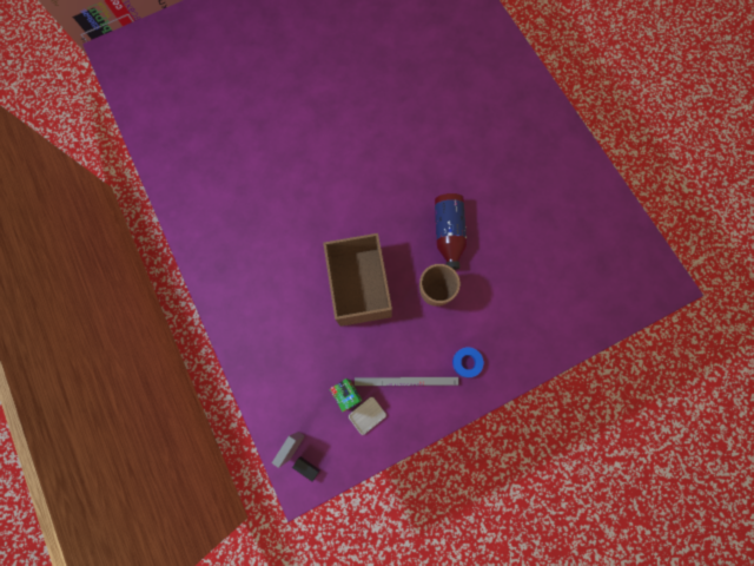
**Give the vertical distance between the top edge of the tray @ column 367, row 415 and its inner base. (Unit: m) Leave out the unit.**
0.008

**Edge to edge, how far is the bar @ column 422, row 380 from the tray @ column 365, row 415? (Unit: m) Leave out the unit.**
0.024

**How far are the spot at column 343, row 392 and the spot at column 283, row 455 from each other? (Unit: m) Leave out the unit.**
0.161

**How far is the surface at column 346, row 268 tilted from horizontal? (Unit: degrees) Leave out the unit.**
0

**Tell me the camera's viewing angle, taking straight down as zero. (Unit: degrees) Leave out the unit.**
13

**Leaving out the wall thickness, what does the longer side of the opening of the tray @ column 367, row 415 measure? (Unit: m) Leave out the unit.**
0.061

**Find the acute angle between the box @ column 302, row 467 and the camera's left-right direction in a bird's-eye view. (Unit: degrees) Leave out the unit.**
32

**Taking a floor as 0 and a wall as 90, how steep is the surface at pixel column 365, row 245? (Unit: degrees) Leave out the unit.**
89

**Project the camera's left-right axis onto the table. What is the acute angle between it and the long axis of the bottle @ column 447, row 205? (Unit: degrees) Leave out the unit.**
89

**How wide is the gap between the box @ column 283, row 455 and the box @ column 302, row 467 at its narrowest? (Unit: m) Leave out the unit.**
0.014

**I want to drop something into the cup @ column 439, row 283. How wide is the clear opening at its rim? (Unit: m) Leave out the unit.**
0.072

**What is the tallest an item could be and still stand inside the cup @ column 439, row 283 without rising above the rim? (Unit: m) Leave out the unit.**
0.106

